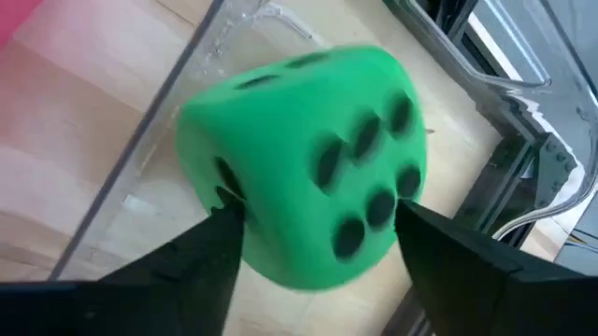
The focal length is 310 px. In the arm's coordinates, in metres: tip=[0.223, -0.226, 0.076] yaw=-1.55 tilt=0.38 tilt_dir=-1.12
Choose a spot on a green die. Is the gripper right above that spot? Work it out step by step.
Green die: at (304, 205)
Going straight down, the gripper lands at: (327, 217)
Gap right in the image ≈ -0.014 m
Gap up in the image ≈ 0.009 m
Image right, in the arm's axes = (cos(yaw), sin(yaw)) = (cos(-1.55), sin(-1.55)) = (0.021, -1.000)
Image up, in the arm's axes = (-sin(yaw), cos(yaw)) = (1.000, 0.021)
Move = gap right · image right + gap up · image up = -0.014 · (0.021, -1.000) + 0.009 · (1.000, 0.021) = (0.009, 0.014) m
Target = tip + move = (0.223, -0.226) + (0.009, 0.014) = (0.232, -0.212) m
Length of the move = √(0.009² + 0.014²) = 0.017 m
Lined up (within 0.02 m)? 0.017 < 0.02, so yes
